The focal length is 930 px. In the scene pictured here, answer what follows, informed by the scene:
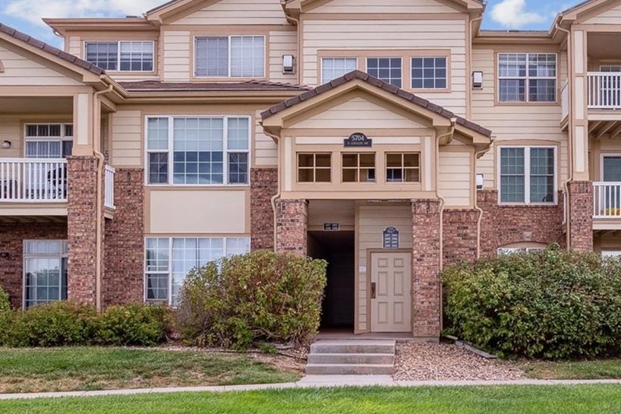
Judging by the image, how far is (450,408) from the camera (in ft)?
36.5

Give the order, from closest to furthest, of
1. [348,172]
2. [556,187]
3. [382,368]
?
1. [382,368]
2. [348,172]
3. [556,187]

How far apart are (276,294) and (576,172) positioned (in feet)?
28.6

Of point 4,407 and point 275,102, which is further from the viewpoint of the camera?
point 275,102

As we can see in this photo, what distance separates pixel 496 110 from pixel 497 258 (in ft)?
20.5

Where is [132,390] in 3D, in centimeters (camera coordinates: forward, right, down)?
(1372, -253, 261)

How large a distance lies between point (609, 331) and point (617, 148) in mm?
8963

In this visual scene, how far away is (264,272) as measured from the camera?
1753 cm

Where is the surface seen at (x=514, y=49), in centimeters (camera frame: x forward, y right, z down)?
(2366, 531, -409)

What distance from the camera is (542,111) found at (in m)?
23.5

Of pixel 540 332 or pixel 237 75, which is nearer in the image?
pixel 540 332

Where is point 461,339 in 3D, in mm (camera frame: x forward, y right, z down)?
(18091, 2964, 2594)

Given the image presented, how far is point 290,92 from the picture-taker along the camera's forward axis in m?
22.2

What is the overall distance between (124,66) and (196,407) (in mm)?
14898

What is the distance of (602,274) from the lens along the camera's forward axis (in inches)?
672

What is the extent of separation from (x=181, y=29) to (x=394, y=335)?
9.72 m

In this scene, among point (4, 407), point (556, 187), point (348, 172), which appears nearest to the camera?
point (4, 407)

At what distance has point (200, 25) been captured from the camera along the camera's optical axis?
23844 millimetres

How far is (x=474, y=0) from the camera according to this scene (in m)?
22.0

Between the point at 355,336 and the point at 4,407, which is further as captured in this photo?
the point at 355,336

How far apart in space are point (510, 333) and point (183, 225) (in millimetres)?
8964

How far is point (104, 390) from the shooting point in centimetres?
1378

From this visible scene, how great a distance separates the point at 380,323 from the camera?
20306mm
